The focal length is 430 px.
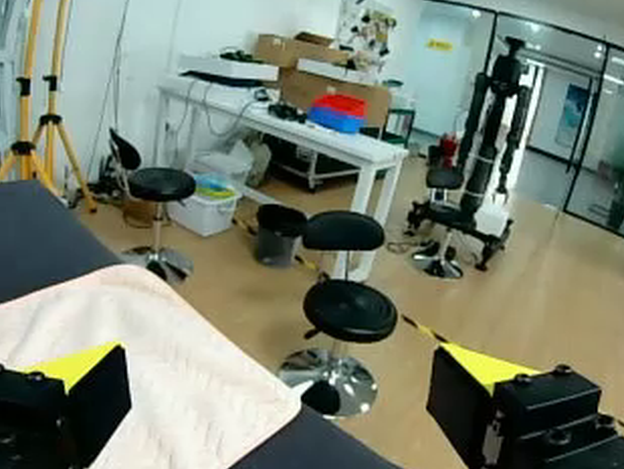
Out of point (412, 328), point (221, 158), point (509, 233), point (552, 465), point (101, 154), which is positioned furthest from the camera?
point (509, 233)

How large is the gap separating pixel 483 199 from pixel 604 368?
4.240ft

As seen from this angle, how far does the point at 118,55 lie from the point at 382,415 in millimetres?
2162

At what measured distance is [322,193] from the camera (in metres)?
3.053

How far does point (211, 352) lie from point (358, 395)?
102.9 centimetres

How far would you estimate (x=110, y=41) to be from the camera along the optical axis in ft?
6.352

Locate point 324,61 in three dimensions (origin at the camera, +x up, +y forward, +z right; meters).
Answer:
(1.157, 2.701, 0.092)

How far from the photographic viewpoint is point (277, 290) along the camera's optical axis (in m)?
1.891

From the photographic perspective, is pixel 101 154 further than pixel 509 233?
No

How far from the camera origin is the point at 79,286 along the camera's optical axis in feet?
1.696

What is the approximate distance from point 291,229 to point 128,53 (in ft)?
4.407

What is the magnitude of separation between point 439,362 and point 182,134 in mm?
2642

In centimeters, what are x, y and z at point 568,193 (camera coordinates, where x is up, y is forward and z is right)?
(37.4, 372.7, 259.6)

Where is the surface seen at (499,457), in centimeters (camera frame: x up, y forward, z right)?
(-4.6, 7.3, 3.9)

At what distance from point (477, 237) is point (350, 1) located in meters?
2.248

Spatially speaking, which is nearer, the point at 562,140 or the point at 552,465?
the point at 552,465

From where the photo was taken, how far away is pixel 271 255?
2.016 m

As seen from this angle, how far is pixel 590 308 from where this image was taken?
7.591 ft

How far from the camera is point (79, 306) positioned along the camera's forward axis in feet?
1.591

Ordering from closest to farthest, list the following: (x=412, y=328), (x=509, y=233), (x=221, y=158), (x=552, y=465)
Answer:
(x=552, y=465) → (x=412, y=328) → (x=221, y=158) → (x=509, y=233)

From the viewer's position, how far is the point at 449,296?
7.160 ft

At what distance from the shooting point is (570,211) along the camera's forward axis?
376.4 cm
